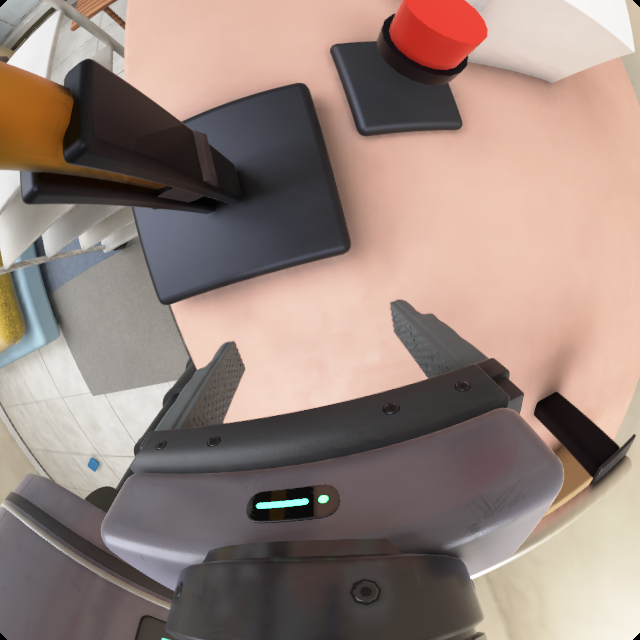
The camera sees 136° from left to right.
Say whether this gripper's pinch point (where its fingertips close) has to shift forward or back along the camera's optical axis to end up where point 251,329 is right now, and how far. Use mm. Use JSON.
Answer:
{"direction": "forward", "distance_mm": 45}

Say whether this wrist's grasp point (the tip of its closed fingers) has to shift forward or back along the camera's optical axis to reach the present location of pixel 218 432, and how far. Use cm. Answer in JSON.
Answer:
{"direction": "back", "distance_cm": 11.3}

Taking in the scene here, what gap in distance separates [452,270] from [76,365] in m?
2.086

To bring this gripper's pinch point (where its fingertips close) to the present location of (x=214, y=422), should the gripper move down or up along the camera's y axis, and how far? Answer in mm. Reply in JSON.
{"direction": "down", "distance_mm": 41}

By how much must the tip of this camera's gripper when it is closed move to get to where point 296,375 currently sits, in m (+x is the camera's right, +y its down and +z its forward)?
(-0.018, 0.039, 0.060)

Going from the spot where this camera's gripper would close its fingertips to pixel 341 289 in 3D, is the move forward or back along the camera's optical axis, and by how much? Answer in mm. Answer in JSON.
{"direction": "forward", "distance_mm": 36}

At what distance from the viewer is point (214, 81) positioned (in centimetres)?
15.6

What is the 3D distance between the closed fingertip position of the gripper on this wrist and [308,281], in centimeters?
5.5

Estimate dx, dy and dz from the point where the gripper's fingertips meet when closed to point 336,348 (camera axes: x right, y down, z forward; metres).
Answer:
(0.018, 0.013, 0.053)

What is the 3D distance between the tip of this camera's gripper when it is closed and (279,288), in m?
0.059

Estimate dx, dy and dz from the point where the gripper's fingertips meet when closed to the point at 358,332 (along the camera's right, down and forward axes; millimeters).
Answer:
(37, -1, 49)

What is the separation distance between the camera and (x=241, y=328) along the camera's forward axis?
0.752 ft

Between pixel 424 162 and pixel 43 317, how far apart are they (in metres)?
1.873

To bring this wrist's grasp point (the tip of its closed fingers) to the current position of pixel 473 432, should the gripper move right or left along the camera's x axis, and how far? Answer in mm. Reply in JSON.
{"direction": "right", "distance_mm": 37}

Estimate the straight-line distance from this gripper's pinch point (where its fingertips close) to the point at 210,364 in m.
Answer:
0.072

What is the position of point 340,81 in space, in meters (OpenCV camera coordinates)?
(0.017, -0.199, 0.163)

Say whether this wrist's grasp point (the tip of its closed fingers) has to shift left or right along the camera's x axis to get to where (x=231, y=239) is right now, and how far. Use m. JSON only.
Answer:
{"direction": "left", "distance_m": 0.058}

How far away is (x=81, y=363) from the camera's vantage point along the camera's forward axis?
1255 mm

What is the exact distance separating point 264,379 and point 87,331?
163.4 cm

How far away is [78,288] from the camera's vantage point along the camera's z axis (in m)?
1.105
